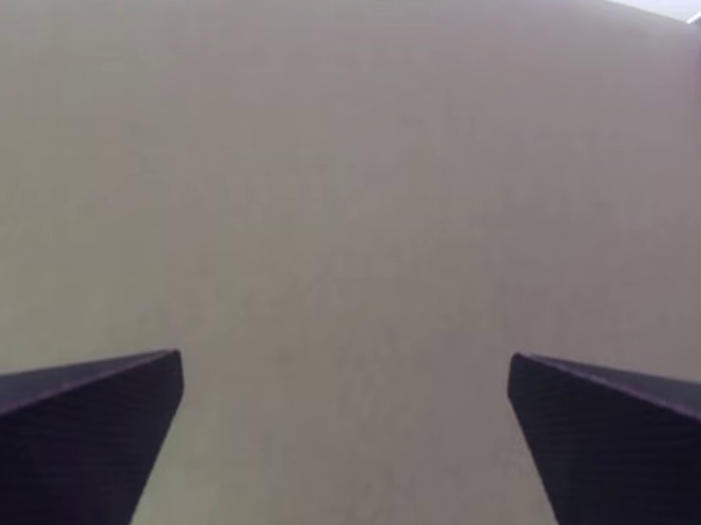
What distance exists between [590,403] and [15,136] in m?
0.349

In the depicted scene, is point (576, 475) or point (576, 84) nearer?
point (576, 475)

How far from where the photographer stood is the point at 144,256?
1.052ft

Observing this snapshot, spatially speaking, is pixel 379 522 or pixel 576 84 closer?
pixel 379 522

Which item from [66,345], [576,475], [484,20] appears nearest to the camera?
[576,475]

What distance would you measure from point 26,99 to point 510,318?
37.6 centimetres

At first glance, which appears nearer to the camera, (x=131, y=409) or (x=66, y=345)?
(x=131, y=409)

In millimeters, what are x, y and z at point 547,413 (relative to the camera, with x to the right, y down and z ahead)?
(36, 28, 94)

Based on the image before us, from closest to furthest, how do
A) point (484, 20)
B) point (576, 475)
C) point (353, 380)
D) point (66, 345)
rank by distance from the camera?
point (576, 475) → point (66, 345) → point (353, 380) → point (484, 20)

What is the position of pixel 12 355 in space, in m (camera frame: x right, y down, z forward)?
(-0.197, 0.057, 0.280)

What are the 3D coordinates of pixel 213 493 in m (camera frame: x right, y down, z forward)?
(-0.081, 0.140, 0.308)

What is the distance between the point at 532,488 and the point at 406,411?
12.9 cm

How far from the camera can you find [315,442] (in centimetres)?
33.7

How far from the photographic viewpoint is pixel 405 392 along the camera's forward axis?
365mm

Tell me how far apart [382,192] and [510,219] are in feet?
0.363

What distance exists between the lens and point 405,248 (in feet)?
1.266

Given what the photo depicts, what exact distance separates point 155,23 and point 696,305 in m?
0.566

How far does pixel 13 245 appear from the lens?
0.954ft

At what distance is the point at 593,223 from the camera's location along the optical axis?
46.1cm

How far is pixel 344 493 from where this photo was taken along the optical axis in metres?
0.337

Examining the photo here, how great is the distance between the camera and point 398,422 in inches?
14.16

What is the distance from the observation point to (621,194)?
483 millimetres

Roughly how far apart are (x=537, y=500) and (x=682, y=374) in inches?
8.46
